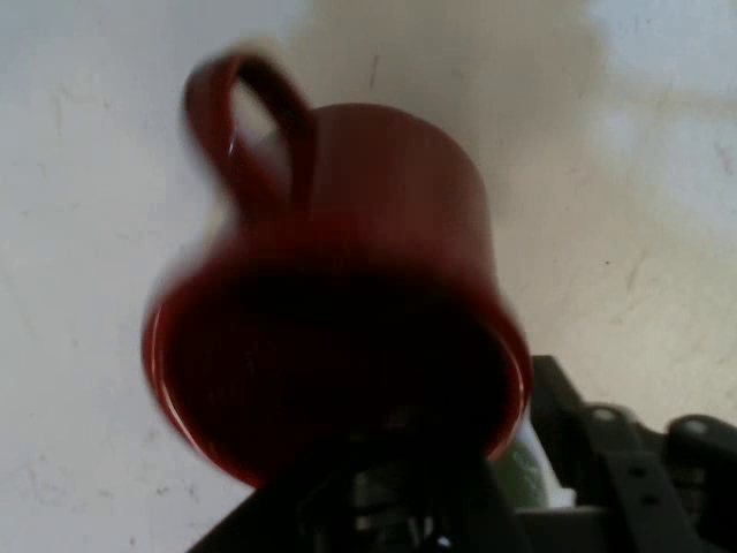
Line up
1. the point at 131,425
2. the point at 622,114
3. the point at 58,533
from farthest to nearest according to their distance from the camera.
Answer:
the point at 58,533, the point at 131,425, the point at 622,114

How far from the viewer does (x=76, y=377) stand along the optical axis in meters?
0.313

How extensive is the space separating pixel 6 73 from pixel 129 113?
0.154 feet

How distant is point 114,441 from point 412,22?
0.230 metres

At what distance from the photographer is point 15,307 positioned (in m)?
0.301

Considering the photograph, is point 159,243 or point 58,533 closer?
point 159,243

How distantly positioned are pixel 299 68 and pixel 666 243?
0.464ft

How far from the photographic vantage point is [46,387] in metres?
0.318

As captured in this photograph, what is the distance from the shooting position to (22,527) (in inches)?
14.29

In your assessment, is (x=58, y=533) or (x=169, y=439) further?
(x=58, y=533)

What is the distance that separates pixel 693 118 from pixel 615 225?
0.139 ft

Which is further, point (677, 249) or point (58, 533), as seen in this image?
point (58, 533)

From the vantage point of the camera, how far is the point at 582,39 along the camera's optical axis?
8.75 inches

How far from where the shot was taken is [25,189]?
275mm

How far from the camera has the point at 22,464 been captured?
0.343m

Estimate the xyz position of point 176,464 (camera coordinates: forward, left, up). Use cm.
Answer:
(32.7, 9.0, -8.8)

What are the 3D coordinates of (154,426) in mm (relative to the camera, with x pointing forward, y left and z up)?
(319, 98, -69)

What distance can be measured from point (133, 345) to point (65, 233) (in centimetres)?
5.5

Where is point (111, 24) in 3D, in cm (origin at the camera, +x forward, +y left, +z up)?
(24.2, 8.9, 8.7)

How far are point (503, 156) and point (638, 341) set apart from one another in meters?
0.089

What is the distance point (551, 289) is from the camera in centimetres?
26.0

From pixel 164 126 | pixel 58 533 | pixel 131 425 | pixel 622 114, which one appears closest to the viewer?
pixel 622 114

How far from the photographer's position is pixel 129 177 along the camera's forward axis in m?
0.267
